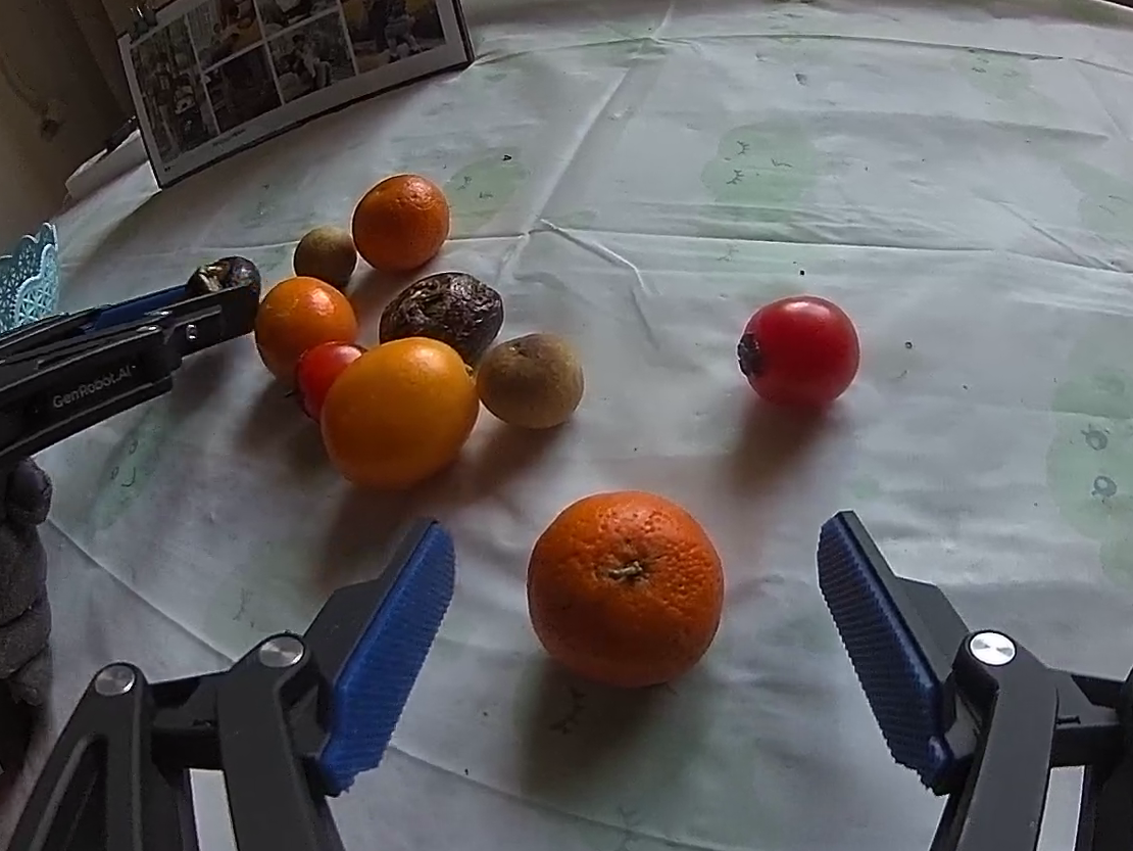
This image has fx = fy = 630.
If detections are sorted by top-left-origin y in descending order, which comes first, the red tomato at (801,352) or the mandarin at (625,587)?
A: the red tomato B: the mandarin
B
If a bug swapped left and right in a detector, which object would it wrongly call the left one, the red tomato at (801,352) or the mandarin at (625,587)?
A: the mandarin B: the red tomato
B
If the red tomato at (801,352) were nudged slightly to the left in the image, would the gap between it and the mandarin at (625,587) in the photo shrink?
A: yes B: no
A
